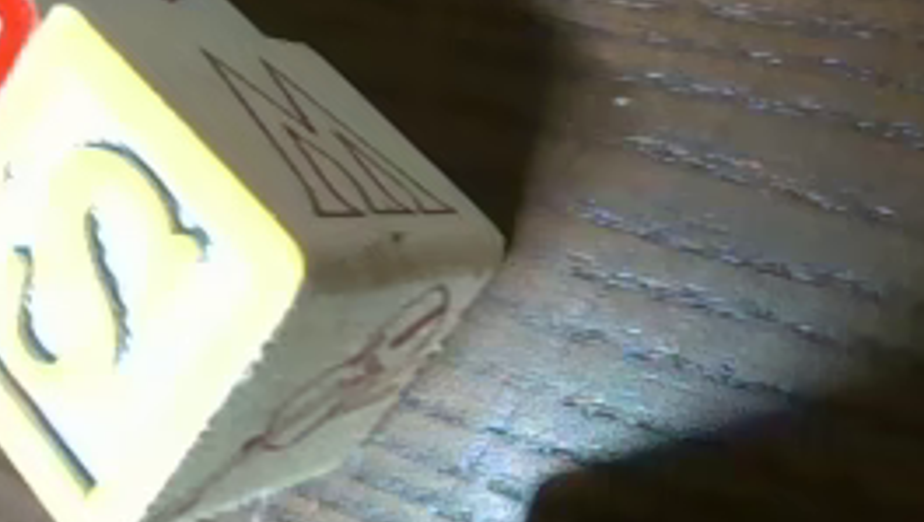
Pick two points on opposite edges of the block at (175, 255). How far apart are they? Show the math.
Real size ≈ 4.1 cm
Edge pixels: (0, 439), (342, 82)
Apparent size = sqrt((342 - 0)^2 + (439 - 82)^2) = 494 px
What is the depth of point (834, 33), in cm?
8.7
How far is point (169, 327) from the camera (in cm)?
7.8
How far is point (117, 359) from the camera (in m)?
0.080
